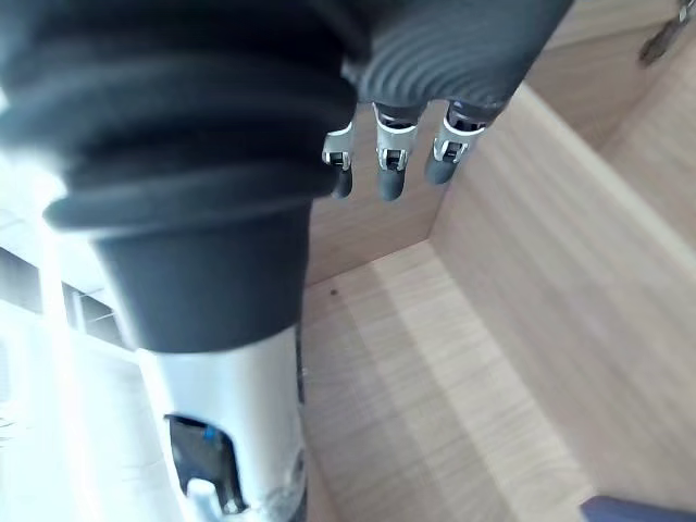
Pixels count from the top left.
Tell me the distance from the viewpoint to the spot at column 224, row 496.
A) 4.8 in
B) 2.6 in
B
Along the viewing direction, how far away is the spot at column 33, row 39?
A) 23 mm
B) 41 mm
B
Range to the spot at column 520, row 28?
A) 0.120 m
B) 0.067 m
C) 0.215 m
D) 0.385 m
B
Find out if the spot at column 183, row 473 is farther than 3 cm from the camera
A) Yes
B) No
A
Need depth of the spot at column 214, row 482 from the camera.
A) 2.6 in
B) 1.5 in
A
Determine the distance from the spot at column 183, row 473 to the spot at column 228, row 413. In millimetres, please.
19 mm
